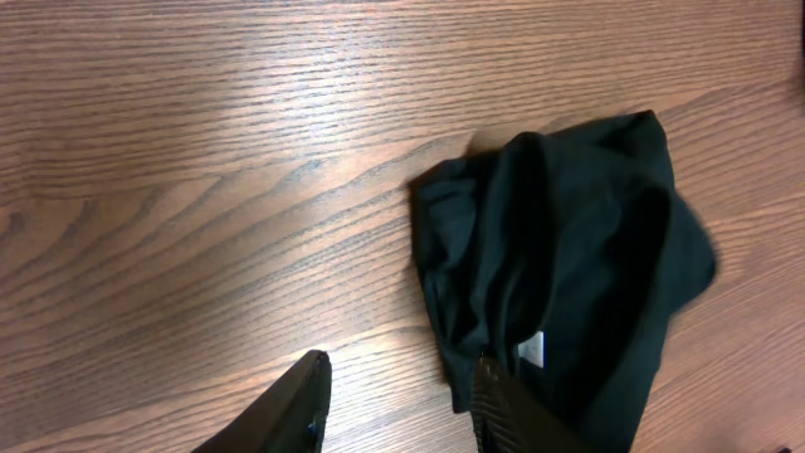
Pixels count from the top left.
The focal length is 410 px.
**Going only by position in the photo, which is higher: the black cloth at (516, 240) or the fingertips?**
the black cloth at (516, 240)

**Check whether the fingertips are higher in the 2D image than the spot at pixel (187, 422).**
yes

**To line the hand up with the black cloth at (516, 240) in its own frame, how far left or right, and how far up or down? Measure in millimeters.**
right: 71 millimeters, down: 49 millimeters

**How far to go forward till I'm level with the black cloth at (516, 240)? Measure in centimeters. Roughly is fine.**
about 16 centimeters

